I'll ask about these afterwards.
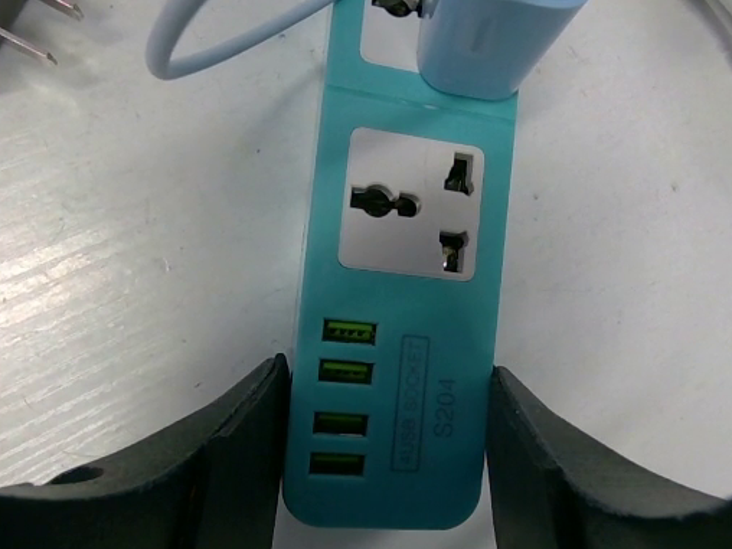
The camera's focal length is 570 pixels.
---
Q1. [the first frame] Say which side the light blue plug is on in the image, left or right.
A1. right

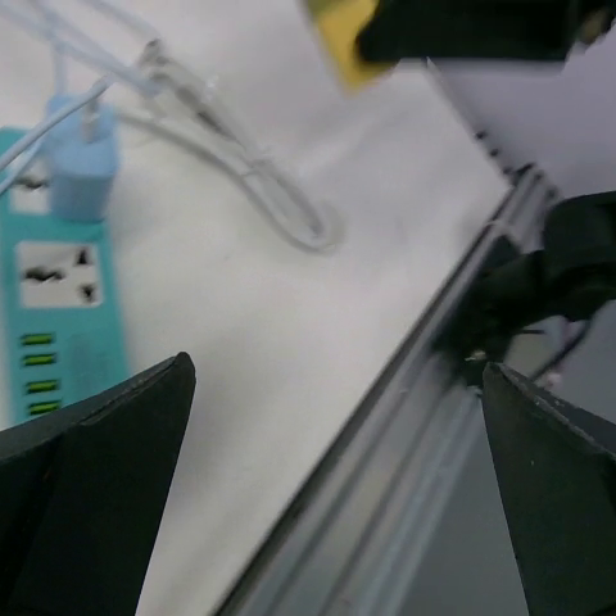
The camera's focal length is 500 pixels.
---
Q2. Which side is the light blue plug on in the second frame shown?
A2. left

